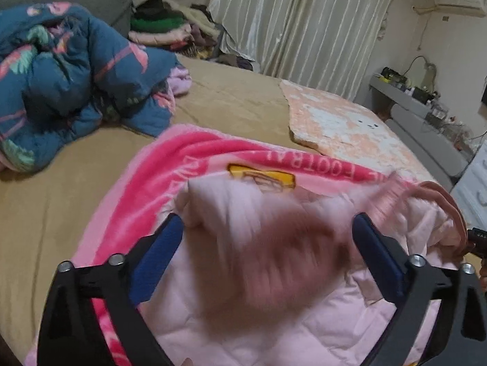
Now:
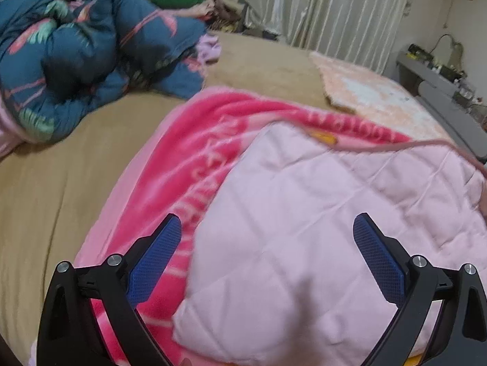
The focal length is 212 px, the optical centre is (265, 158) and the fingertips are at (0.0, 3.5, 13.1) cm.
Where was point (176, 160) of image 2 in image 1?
[142, 201]
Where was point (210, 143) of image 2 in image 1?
[173, 186]
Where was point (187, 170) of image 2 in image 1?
[153, 211]
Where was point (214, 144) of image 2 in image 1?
[177, 186]
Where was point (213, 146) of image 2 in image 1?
[176, 188]
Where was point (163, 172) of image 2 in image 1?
[131, 212]
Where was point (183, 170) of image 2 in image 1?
[148, 212]
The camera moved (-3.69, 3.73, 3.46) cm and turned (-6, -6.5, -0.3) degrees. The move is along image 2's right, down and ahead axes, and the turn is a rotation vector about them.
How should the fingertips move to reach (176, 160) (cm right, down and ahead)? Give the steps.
Match in image 1: (142, 201)
Lens distortion: too large to triangulate
Depth by eye ≈ 33.5 cm
Right of the camera ≈ -15.1 cm
Down from the camera ≈ 0.3 cm
From the fingertips = (right, down, depth) - fingertips = (-15.1, 0.3, 33.5) - (0.0, 3.5, 13.1) = (-15.1, -3.2, 20.4) cm
Between the fingers? no
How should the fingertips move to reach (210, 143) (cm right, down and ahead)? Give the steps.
Match in image 1: (173, 186)
Lens distortion: too large to triangulate
Depth by eye ≈ 37.3 cm
Right of the camera ≈ -9.9 cm
Down from the camera ≈ -2.7 cm
From the fingertips = (right, down, depth) - fingertips = (-9.9, -2.7, 37.3) - (0.0, 3.5, 13.1) = (-9.9, -6.2, 24.2) cm
Between the fingers? no
